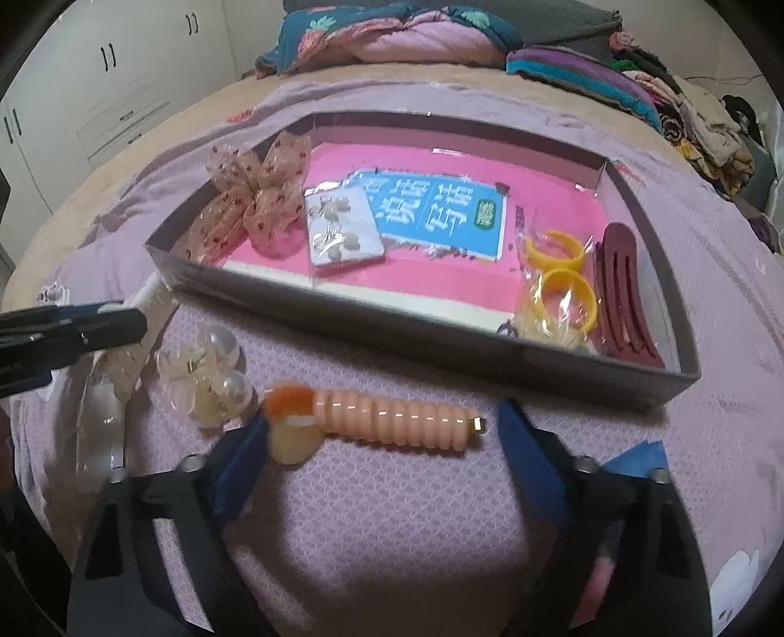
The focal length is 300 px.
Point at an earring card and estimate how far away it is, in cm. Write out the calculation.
Location: (343, 231)
Opposite edges: (306, 227), (374, 219)
Size in pixels = sqrt((374 - 306)**2 + (227 - 219)**2) = 68 px
Real size ~ 4.0 cm
Depth = focal length * real size / size in pixels = 300 * 4.0 / 68 = 17.6 cm
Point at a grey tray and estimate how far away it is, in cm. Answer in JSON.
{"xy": [441, 348], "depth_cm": 11.0}
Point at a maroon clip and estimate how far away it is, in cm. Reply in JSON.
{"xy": [625, 299], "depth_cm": 12.6}
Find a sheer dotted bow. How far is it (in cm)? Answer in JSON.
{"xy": [255, 201], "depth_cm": 17.5}
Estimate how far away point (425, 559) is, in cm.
8.2
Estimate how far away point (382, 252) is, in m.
0.161
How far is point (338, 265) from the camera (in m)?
0.157
